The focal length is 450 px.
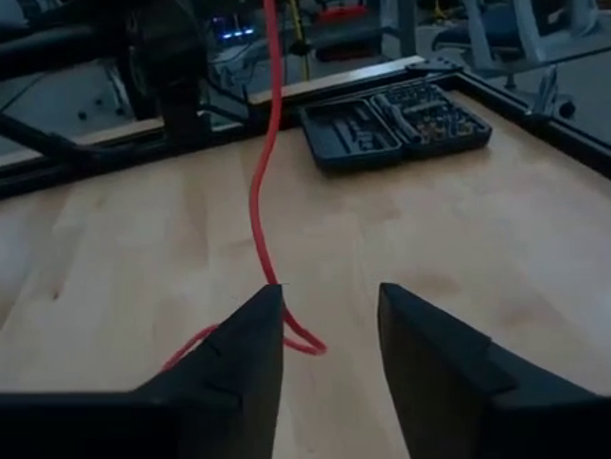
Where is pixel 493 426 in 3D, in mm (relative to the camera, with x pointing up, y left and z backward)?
(-25, -24, -58)

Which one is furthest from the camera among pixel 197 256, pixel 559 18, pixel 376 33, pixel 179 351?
pixel 376 33

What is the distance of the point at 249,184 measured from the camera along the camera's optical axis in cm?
47.6

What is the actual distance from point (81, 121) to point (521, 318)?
341.5cm

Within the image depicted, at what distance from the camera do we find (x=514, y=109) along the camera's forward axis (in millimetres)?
487

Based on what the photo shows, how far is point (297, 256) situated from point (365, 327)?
95 millimetres

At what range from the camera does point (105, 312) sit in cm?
34.2

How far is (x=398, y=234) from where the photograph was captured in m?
0.365

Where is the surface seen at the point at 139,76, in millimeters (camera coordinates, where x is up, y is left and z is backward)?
(182, 198, -520)

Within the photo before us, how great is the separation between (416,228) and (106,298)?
259mm

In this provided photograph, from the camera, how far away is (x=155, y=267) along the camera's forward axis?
0.380m

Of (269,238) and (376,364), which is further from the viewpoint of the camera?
(269,238)

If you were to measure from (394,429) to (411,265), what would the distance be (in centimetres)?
13.0

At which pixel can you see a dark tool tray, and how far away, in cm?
(396, 121), 49.2 cm

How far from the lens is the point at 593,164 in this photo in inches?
15.54

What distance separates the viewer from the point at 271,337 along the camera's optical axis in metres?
0.079

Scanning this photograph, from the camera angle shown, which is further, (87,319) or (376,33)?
(376,33)

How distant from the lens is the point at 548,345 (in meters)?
0.259
